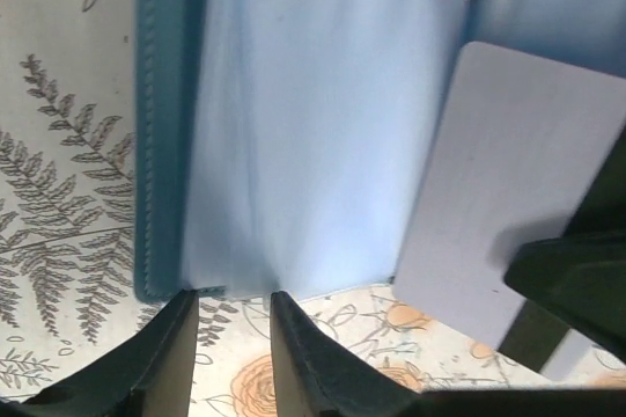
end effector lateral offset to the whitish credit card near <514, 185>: 6.9 cm to the right
